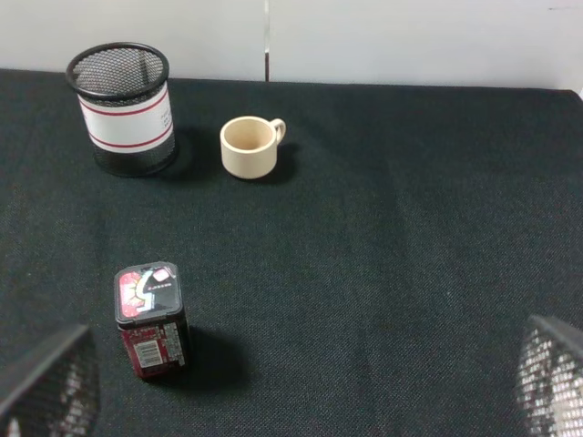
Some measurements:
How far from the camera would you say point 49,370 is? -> 9.2 cm.
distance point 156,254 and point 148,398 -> 13.1 cm.
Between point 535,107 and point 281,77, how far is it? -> 30.4 cm.
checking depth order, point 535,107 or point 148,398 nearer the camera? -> Point 148,398.
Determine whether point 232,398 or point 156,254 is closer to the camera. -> Point 232,398.
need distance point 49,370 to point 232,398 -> 31.9 cm.
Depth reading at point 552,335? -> 10.3 cm.
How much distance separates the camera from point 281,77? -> 69.5 cm.
